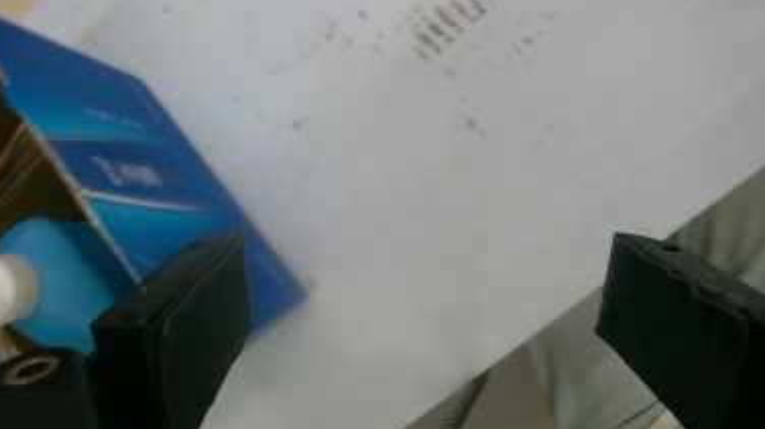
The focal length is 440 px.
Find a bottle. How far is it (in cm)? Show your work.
Location: (51, 279)
Opposite edges: (24, 332), (58, 222)
Span in the image = √((58 - 24)² + (332 - 222)²) = 115 px
Actual span ≈ 5.8 cm
Distance from the camera = focal length × actual span / span in the image = 440 × 5.8 / 115 = 22.2 cm
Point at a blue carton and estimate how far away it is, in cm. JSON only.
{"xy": [96, 127], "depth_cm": 27.1}
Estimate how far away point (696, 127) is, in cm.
32.4
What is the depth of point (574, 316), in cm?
46.8
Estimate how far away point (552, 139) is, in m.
0.339
